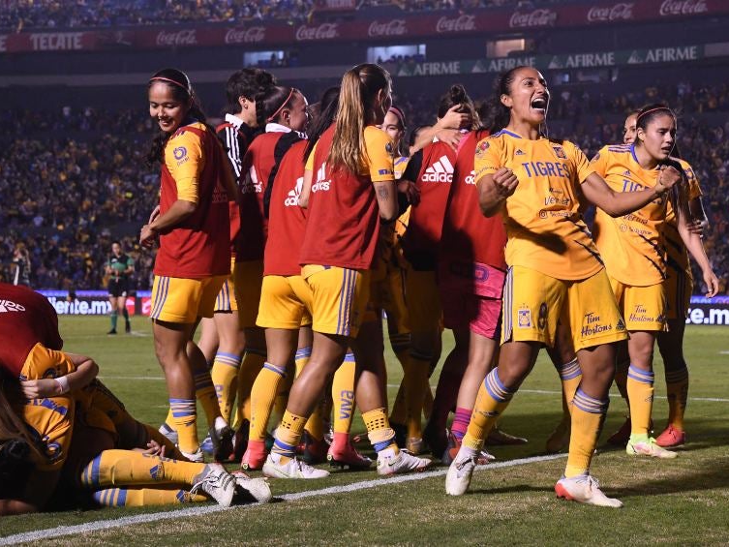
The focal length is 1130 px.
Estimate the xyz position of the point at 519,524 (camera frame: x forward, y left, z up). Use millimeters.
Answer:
(5198, -711, -1152)

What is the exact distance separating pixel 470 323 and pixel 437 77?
46.9 metres

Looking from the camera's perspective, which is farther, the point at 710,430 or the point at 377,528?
the point at 710,430

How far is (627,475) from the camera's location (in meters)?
6.67

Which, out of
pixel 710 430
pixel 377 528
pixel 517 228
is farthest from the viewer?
pixel 710 430

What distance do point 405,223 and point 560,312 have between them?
2253 millimetres

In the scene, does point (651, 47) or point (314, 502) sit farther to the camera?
point (651, 47)

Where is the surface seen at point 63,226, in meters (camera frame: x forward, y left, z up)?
(47.09, 12.49, 1.97)

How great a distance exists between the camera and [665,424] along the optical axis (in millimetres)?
9381

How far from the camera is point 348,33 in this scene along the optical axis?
5357 cm

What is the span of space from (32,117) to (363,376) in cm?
5163

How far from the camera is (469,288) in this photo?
284 inches

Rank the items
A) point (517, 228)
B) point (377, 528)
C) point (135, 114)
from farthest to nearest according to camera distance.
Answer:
1. point (135, 114)
2. point (517, 228)
3. point (377, 528)

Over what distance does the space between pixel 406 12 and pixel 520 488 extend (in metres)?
50.0

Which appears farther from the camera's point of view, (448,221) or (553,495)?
(448,221)

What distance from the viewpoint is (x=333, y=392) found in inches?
296

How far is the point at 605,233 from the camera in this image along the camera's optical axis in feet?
26.7

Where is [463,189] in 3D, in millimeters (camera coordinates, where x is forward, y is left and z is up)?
(7433, -648, 553)

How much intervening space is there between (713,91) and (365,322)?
4239cm

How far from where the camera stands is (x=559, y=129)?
159 ft

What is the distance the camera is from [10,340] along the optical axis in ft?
18.2

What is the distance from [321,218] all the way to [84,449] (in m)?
1.87

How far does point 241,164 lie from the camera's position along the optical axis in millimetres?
7975
